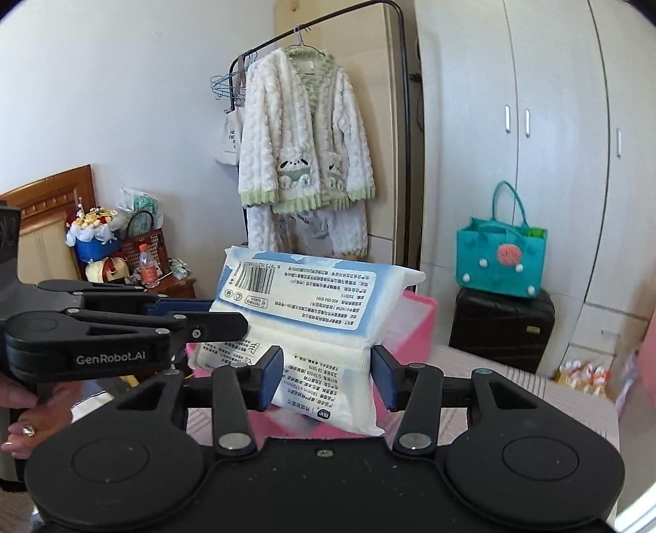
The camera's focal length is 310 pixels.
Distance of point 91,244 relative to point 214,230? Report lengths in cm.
68.8
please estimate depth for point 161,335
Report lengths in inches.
4.9
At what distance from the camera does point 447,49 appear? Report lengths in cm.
75.9
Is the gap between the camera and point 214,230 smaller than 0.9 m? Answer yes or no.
No
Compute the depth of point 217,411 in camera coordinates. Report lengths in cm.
7.3
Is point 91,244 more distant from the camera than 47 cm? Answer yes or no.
Yes
